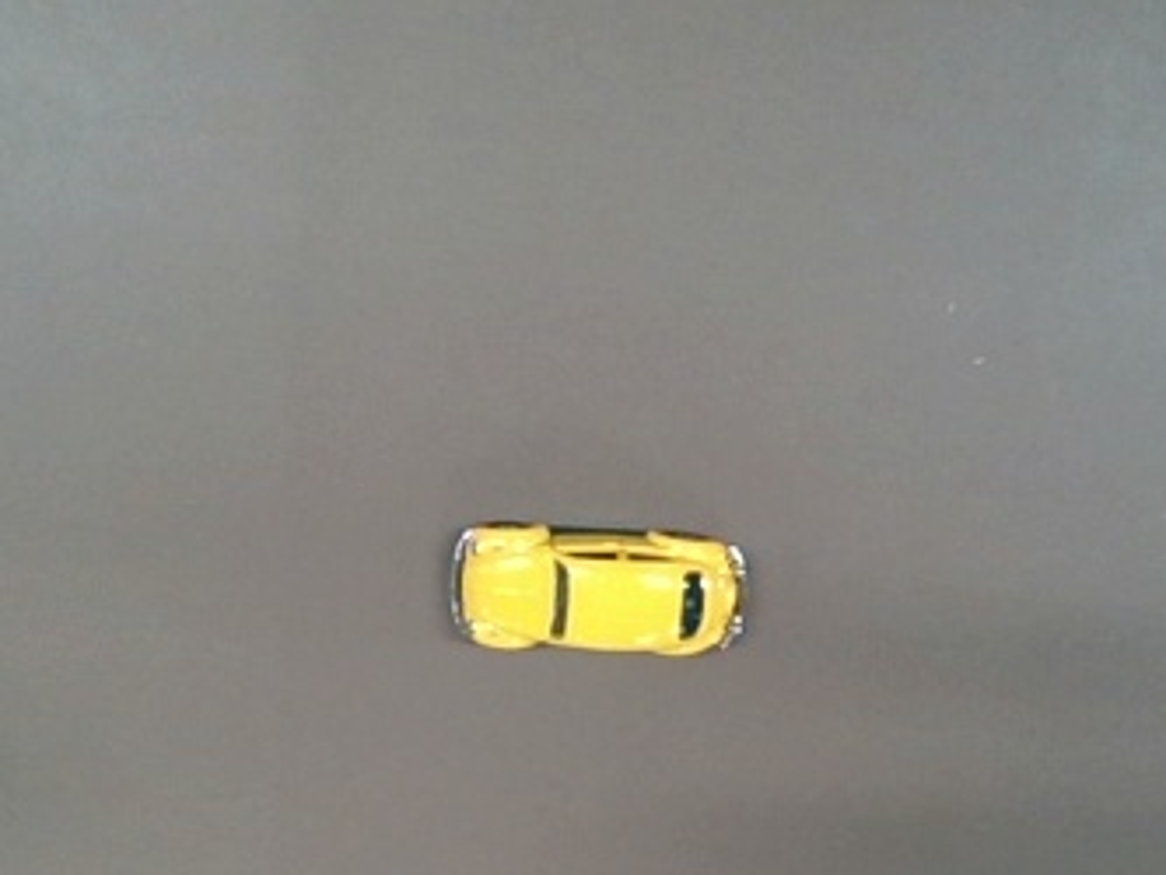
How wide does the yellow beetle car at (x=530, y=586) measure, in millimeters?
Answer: approximately 46 millimeters
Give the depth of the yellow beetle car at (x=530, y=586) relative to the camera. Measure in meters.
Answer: approximately 0.509 meters
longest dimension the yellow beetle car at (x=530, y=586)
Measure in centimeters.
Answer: approximately 11.0 centimeters
